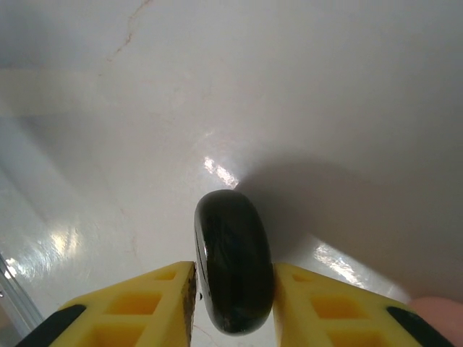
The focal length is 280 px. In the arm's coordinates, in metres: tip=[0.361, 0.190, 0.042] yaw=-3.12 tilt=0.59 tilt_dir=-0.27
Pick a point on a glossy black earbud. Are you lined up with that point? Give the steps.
Glossy black earbud: pixel (235, 269)
Where the gripper would land: (234, 275)
Gap right in the image ≈ 0.004 m
Gap up in the image ≈ 0.009 m
Image right, in the arm's axes = (cos(yaw), sin(yaw)) = (cos(-3.12), sin(-3.12)) = (-1.000, -0.022)
Image up, in the arm's axes = (-sin(yaw), cos(yaw)) = (0.022, -1.000)
Move = gap right × image right + gap up × image up = 0.004 × (-1.000, -0.022) + 0.009 × (0.022, -1.000) = (-0.004, -0.009) m
New position = tip + move = (0.361, 0.190) + (-0.004, -0.009) = (0.357, 0.181) m
Length of the move = √((-0.004)² + (-0.009)²) = 0.010 m
Lined up (within 0.02 m)? 0.010 < 0.02, so yes
